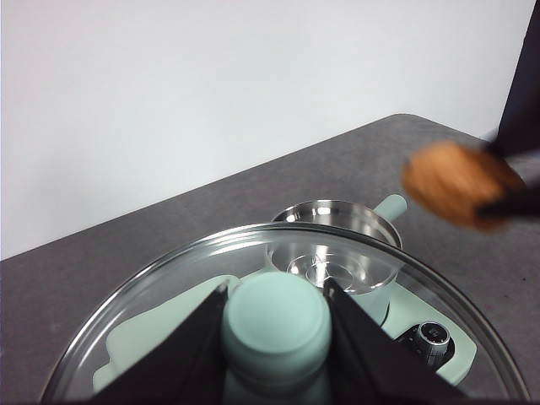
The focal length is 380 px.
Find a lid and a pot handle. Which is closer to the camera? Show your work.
Lid: at (150, 301), depth ≈ 16.5 cm
Pot handle: at (392, 206), depth ≈ 52.1 cm
Depths: 16.5 < 52.1
Closer to the camera: lid
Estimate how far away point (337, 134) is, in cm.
97.0
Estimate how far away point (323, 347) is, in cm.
9.7
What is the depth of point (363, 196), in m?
0.748
